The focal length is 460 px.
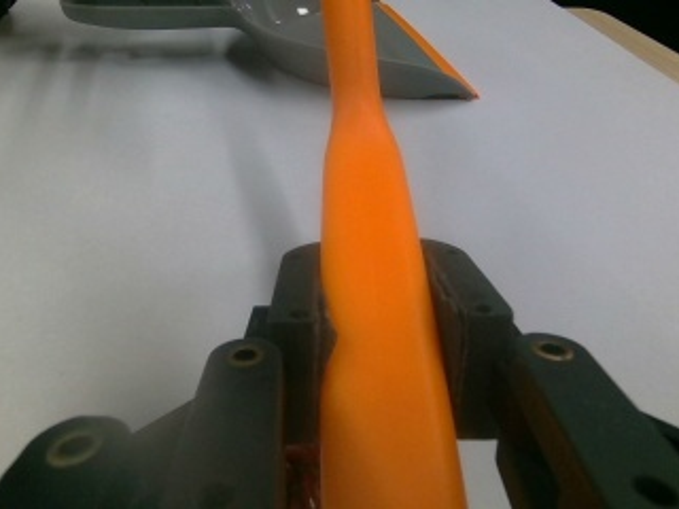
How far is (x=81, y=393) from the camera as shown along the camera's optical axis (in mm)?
141

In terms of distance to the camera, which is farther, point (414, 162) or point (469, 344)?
point (414, 162)

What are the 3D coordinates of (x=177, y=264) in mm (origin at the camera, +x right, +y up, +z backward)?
(-65, -4, -182)

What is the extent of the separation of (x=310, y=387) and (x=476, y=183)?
186mm

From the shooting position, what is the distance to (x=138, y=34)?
34.4 centimetres

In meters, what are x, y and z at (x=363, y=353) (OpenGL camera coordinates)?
(0.004, -0.017, -0.078)

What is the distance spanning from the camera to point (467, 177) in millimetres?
240

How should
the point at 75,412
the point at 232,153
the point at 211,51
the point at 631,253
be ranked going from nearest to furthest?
the point at 75,412, the point at 631,253, the point at 232,153, the point at 211,51

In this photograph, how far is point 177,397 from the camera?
142 millimetres

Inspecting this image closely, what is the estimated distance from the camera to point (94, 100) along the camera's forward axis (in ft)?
0.893

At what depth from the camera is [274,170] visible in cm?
23.2

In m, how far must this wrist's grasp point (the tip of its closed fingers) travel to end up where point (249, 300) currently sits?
0.072

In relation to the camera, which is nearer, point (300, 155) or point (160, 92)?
point (300, 155)

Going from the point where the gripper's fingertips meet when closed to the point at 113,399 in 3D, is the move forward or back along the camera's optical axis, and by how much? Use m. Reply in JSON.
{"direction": "forward", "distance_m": 0.027}

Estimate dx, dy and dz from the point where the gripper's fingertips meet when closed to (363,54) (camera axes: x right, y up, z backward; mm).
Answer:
(0, 57, -3)

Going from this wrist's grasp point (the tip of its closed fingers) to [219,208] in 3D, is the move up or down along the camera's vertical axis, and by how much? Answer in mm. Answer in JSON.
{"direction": "up", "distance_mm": 27}

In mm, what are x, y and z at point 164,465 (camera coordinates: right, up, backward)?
(-23, -28, -61)

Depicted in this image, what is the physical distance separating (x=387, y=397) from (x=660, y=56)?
51.3cm

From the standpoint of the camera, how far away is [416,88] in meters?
0.290

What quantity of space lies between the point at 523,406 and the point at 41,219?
0.677 feet

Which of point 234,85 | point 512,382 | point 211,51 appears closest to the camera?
point 512,382

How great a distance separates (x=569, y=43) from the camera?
1.281 ft

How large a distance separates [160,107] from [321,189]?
12.2 centimetres

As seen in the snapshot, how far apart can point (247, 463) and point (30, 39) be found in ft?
1.301

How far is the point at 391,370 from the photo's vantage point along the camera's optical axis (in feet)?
0.249

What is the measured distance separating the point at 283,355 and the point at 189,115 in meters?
0.228

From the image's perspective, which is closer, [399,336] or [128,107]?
[399,336]
